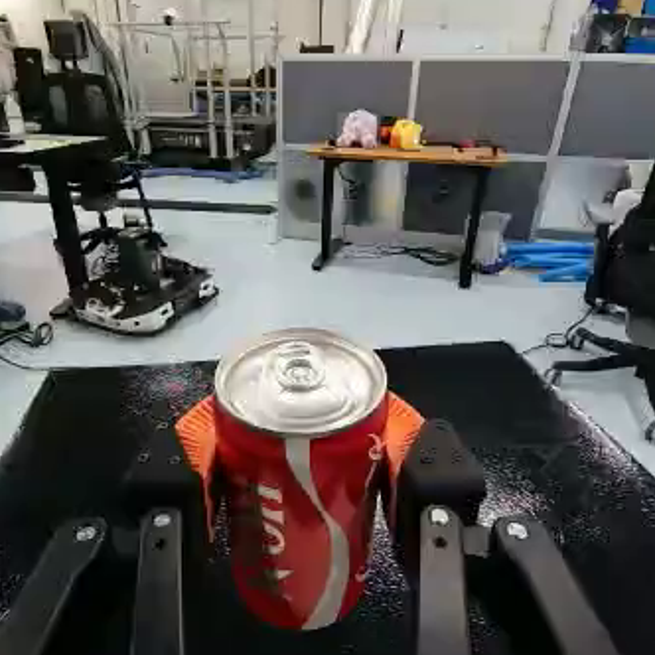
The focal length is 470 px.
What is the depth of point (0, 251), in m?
3.16
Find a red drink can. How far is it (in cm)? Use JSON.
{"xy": [302, 393], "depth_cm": 15.0}
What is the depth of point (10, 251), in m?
3.16
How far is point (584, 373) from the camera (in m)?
1.92
